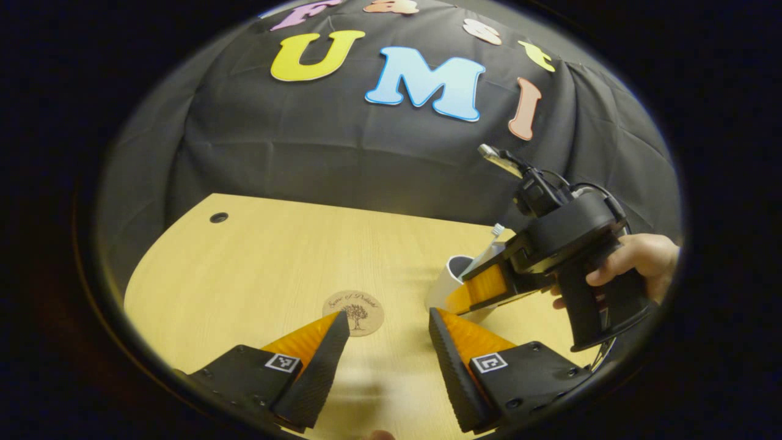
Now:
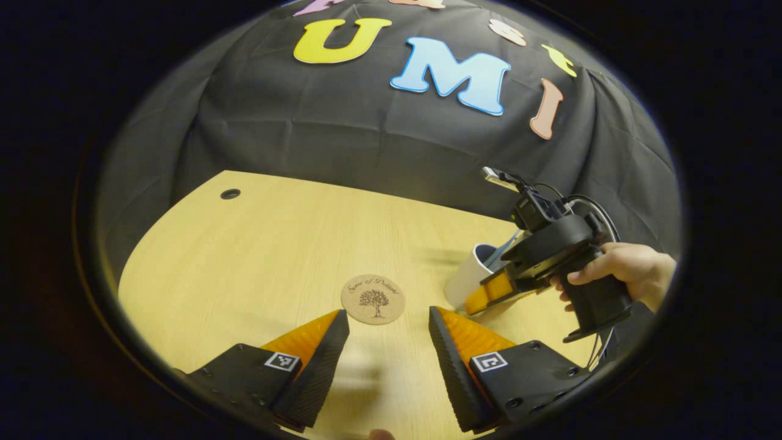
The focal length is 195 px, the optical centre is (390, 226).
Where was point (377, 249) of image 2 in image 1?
[357, 264]
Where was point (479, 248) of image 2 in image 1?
[453, 260]
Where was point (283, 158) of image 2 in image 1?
[267, 179]
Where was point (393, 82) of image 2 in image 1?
[368, 96]
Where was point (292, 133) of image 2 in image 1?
[275, 154]
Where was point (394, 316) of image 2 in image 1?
[374, 328]
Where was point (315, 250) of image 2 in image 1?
[298, 268]
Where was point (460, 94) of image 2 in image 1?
[435, 103]
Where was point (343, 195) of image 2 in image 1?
[325, 214]
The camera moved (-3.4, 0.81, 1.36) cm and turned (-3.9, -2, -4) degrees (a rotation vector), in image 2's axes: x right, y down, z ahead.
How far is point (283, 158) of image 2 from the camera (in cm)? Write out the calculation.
Match in image 1: (267, 179)
Lens distortion: too large to triangulate
Depth: about 63.4 cm
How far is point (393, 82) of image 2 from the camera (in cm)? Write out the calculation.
Match in image 1: (368, 96)
Lens distortion: too large to triangulate
Depth: about 50.3 cm
